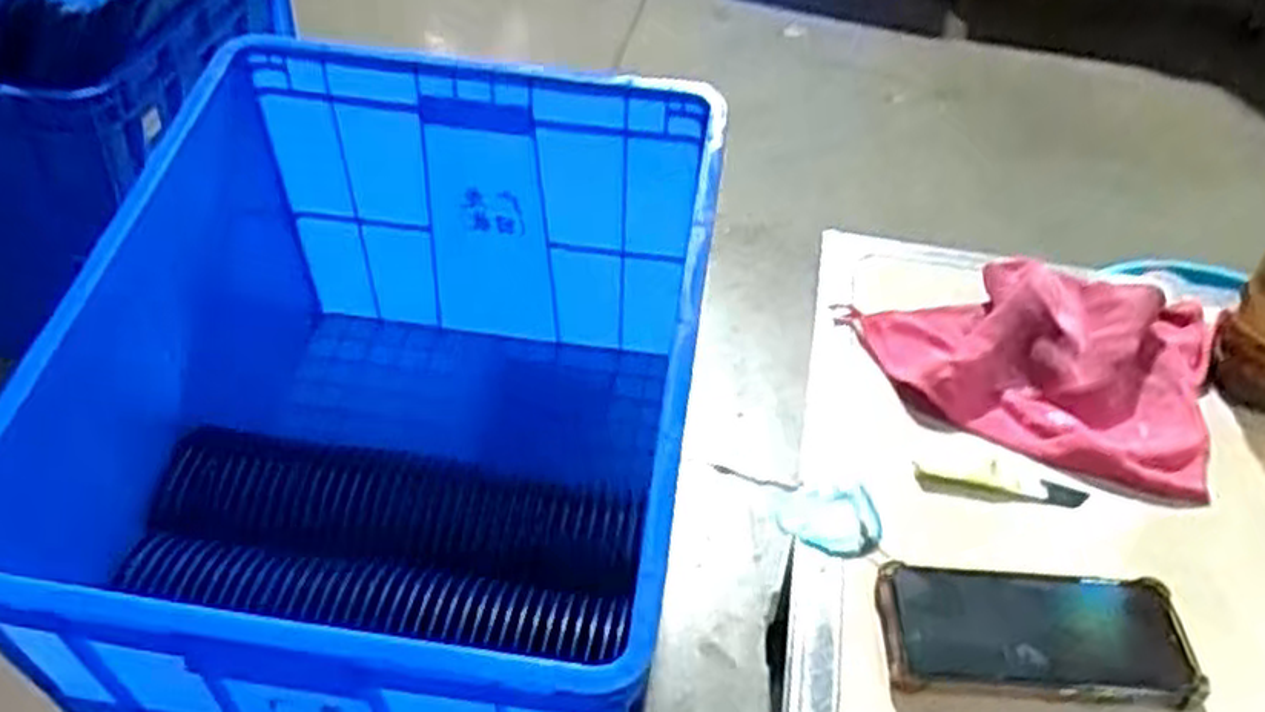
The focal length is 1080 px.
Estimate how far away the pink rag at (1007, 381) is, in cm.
75.2
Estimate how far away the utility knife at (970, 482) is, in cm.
67.8
